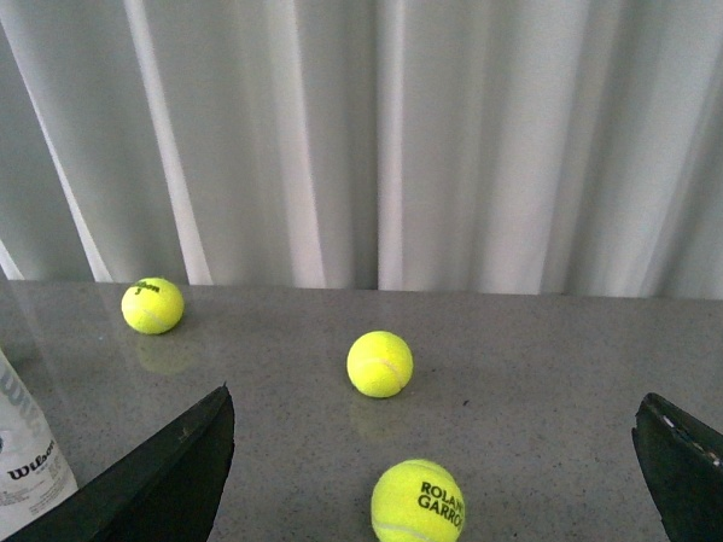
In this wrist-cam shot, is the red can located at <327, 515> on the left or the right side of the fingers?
I don't see the red can anywhere in the frame.
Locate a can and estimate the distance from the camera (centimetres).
<24, 460>, 31.2cm
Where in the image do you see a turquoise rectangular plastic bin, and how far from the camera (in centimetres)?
This image doesn't seem to have a turquoise rectangular plastic bin in it.
